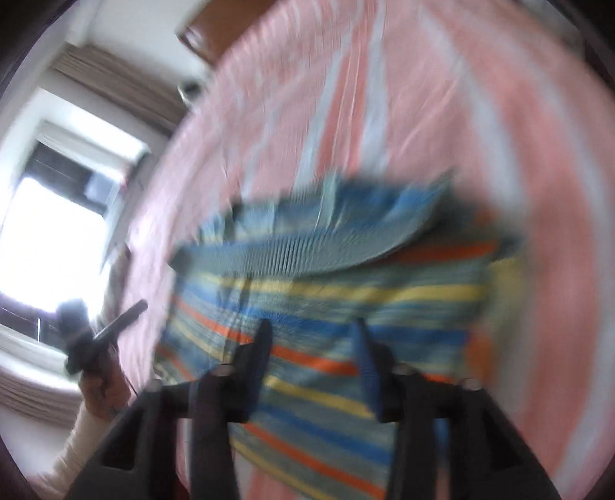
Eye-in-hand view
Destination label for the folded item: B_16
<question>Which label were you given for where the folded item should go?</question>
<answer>The folded item should go to B_16.</answer>
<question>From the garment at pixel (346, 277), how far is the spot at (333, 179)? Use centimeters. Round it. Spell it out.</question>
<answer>ten centimetres</answer>
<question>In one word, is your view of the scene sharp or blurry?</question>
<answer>Blurry</answer>
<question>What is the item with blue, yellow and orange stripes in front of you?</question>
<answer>It is a striped piece of clothing with a ribbed edge.</answer>
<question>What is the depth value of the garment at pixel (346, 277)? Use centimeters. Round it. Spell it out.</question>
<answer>seventeen centimetres</answer>
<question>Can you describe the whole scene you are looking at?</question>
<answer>A multicoloured striped knit item lies on a pink and white striped cover, with the dark gripper jaws reaching over it. On the left, a hand holds another dark gripper-like device near a bright window. The view is tilted and soft.</answer>
